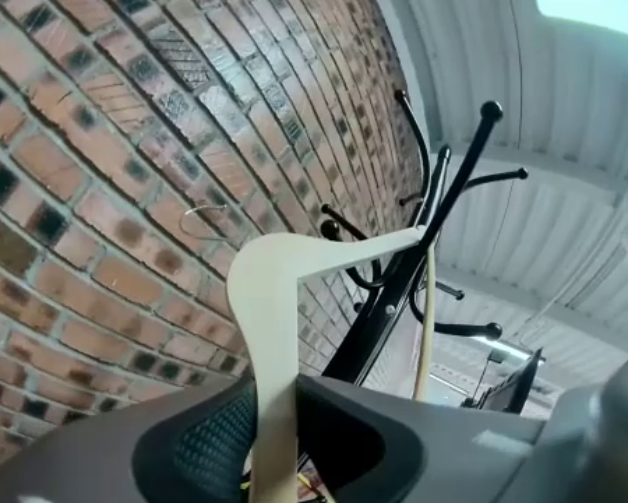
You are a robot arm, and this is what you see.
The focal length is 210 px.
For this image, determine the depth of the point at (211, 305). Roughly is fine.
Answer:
36 cm
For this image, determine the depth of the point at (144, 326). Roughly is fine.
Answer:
26 cm
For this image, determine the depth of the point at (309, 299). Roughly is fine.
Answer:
62 cm
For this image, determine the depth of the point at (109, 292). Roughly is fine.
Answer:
22 cm
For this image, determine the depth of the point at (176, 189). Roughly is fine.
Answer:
28 cm
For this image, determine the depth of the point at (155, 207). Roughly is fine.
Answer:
25 cm
